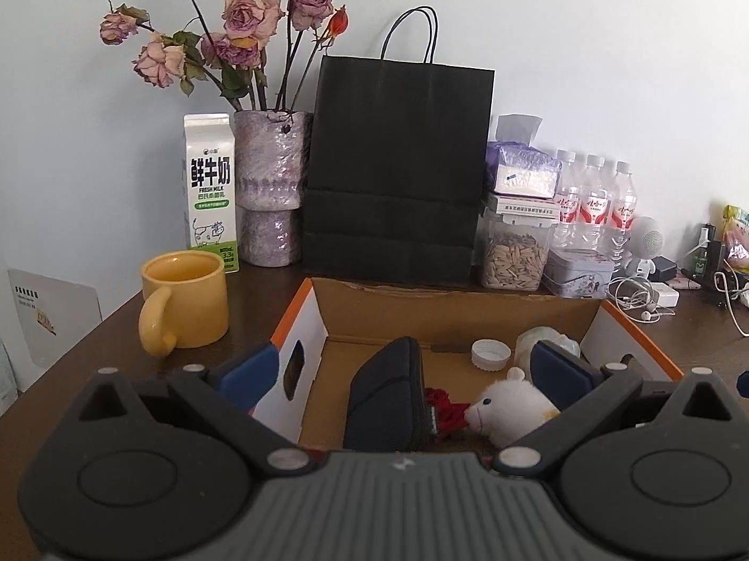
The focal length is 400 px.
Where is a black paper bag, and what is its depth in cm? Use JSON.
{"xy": [400, 133], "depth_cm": 55.0}
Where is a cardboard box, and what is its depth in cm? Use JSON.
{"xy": [294, 386], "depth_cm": 28.8}
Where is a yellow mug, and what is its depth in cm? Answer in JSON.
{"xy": [185, 307], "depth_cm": 34.3}
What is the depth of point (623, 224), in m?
0.648
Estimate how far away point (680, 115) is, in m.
0.638
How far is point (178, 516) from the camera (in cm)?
3.9
